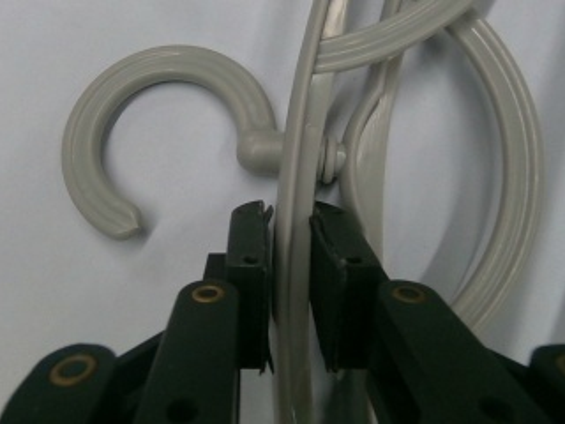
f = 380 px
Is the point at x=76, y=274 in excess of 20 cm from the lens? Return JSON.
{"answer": false}
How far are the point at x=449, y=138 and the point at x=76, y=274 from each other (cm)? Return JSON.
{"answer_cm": 11.7}
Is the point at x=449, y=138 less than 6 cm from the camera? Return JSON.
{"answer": false}
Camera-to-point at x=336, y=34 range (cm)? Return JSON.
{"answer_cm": 8.9}
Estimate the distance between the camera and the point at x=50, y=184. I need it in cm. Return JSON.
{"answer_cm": 11.3}
